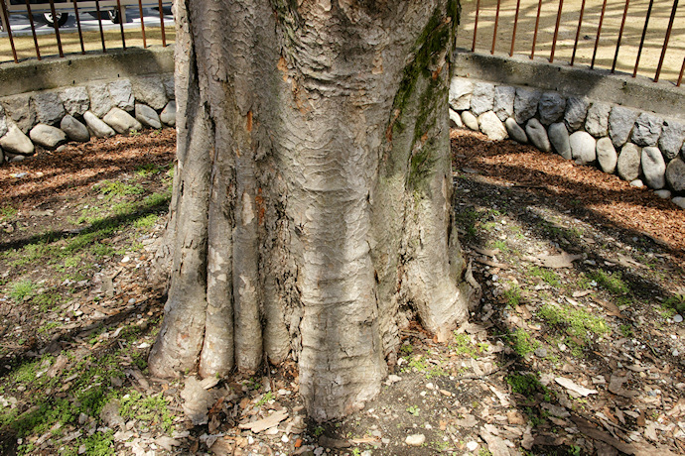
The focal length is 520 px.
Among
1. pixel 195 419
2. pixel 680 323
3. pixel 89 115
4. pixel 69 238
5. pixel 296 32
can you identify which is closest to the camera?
pixel 296 32

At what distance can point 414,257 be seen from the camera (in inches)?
115

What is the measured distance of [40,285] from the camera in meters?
3.45

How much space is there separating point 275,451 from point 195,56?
1.87 meters

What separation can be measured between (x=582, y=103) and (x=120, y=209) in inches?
175

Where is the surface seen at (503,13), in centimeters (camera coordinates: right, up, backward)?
(288, 384, -936)

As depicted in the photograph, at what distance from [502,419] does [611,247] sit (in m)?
2.02

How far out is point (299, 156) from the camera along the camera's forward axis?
226cm

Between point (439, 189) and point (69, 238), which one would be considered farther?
point (69, 238)

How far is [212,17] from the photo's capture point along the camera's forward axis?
219 centimetres

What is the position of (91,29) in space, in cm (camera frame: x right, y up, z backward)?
(-414, 329, -866)

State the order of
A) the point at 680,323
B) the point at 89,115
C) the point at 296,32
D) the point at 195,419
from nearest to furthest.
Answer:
the point at 296,32, the point at 195,419, the point at 680,323, the point at 89,115

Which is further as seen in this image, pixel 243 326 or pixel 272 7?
pixel 243 326

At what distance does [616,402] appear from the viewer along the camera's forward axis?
2.68 meters

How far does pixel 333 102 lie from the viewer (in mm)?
2133

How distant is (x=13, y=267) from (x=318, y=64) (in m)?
2.86

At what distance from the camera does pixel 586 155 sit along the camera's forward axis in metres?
5.34

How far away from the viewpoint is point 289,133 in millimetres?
2248

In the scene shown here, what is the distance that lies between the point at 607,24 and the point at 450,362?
750cm

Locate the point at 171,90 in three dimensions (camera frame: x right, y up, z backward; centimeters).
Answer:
(-199, 160, -611)

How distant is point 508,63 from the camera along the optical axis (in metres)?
5.74

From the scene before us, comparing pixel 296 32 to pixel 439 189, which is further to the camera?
pixel 439 189

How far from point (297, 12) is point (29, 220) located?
3363 millimetres
